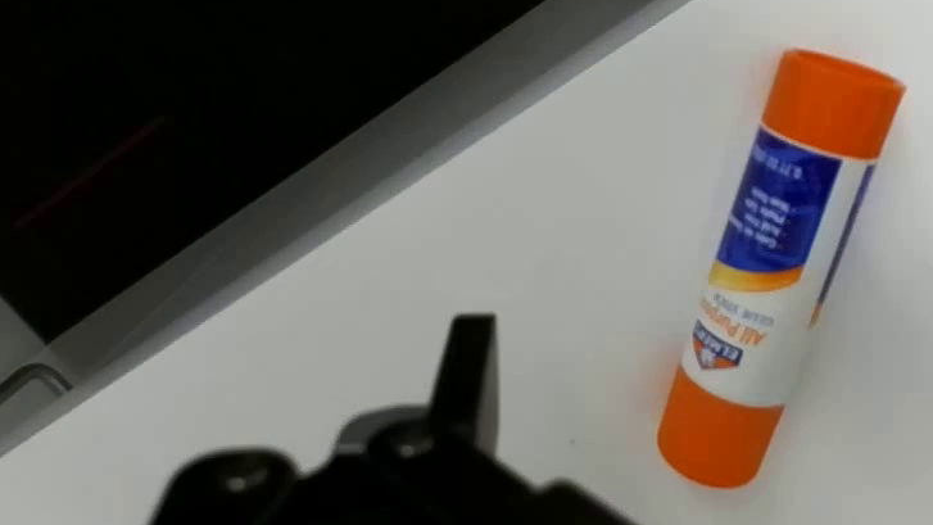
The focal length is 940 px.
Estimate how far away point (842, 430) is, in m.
0.24
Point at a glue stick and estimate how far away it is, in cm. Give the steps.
Location: (777, 276)
Endpoints: (702, 485), (846, 61)
Size in pixels = √((846 − 702)² + (485 − 61)²) = 448 px
True size ≈ 10.1 cm
Depth = focal length × true size / size in pixels = 940 × 10.1 / 448 = 21.2 cm
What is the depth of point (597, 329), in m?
0.24
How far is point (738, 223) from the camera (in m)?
0.20
